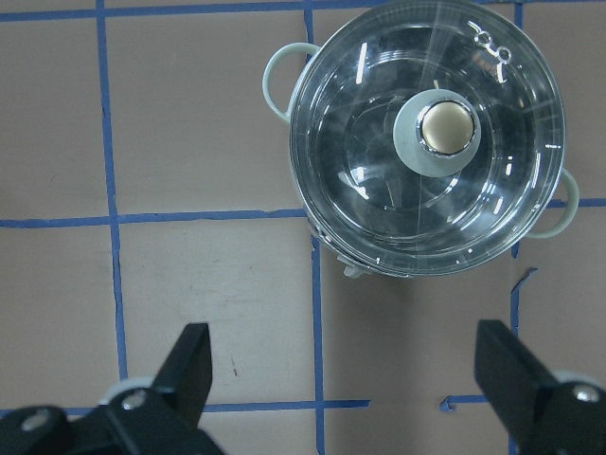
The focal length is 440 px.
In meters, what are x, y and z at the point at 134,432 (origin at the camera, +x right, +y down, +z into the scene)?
(-0.035, 0.041, 0.088)

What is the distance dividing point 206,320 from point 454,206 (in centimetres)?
31.5

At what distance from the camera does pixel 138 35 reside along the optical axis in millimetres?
508

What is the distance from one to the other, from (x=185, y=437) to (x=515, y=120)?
41.4cm

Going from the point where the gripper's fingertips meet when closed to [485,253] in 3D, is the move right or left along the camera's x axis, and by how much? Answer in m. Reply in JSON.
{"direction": "right", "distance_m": 0.142}

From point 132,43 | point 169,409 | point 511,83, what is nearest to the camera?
point 169,409

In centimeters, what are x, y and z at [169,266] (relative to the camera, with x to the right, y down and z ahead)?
(-16.8, 4.9, 52.9)

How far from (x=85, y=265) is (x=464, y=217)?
1.431ft

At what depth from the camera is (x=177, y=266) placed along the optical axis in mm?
529

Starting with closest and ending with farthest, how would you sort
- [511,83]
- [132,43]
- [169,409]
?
[169,409], [511,83], [132,43]

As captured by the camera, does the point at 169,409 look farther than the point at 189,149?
No

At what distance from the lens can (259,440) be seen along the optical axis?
0.546 meters

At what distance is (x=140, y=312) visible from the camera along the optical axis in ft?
1.752

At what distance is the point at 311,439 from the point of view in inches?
21.49

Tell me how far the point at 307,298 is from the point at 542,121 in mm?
309

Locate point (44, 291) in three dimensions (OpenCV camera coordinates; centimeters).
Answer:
(-32.0, 7.9, 53.1)

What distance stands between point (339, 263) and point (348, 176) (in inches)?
4.36

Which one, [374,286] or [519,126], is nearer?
[519,126]

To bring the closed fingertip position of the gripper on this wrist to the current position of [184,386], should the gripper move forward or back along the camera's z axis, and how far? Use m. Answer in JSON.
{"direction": "back", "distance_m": 0.044}

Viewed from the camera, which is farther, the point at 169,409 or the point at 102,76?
the point at 102,76

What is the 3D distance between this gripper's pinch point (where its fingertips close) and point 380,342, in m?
0.398

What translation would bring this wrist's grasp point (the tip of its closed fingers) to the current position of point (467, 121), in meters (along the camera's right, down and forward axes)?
(0.102, -0.114, 0.162)

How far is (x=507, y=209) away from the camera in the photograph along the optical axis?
1.354ft

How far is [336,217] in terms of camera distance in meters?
0.389

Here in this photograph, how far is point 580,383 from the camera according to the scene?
4.00 inches

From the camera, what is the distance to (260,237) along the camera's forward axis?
527 millimetres

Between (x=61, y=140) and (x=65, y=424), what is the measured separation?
50.5 cm
